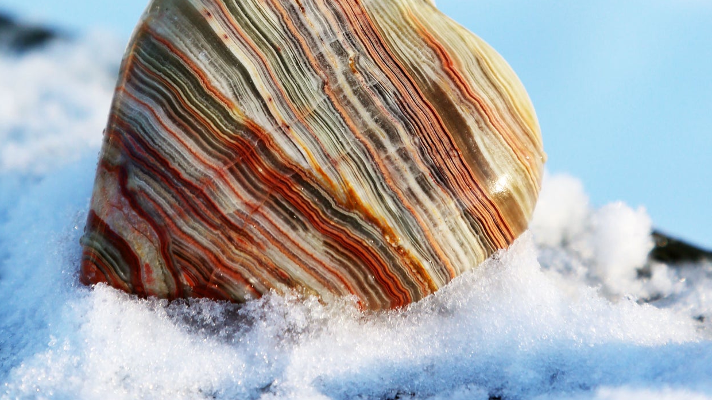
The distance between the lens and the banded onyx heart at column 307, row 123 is 0.130 m.
